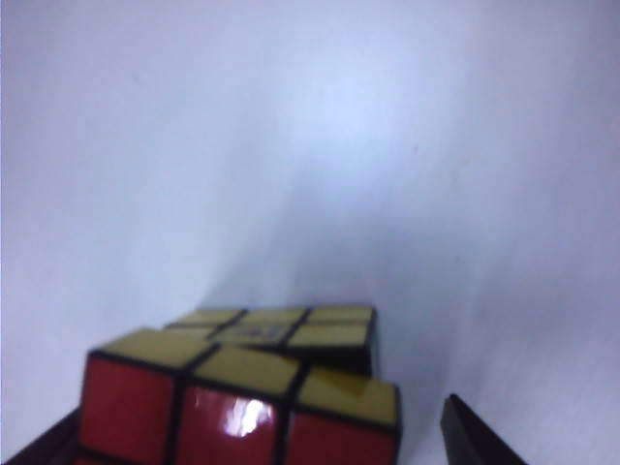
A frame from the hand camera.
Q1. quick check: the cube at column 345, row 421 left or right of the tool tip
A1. right

